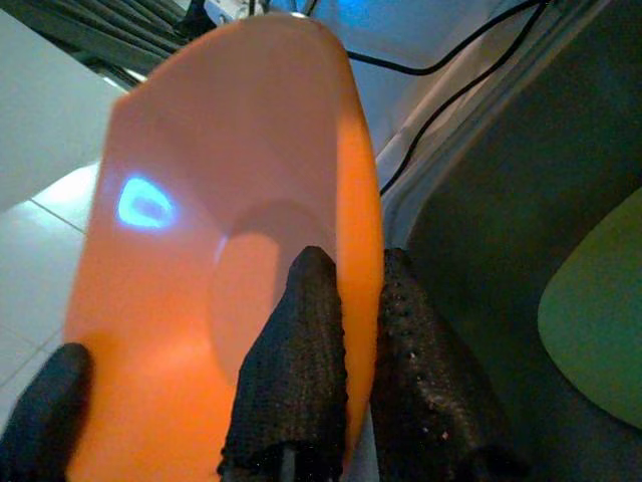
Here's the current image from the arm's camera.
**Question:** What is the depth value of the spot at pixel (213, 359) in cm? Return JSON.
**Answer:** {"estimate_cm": 20.0}

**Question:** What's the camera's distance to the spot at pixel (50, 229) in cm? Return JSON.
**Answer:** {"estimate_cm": 98.3}

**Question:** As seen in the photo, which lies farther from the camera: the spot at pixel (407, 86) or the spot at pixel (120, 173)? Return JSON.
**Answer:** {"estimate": "spot at pixel (407, 86)"}

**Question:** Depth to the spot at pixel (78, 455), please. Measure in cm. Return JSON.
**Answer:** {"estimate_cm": 17.7}

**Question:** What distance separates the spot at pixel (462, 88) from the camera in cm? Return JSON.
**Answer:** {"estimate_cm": 43.1}

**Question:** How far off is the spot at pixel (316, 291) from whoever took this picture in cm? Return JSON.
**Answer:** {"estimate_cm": 7.0}

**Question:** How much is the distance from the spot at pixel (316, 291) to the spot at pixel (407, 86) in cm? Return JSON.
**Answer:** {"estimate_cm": 44.4}

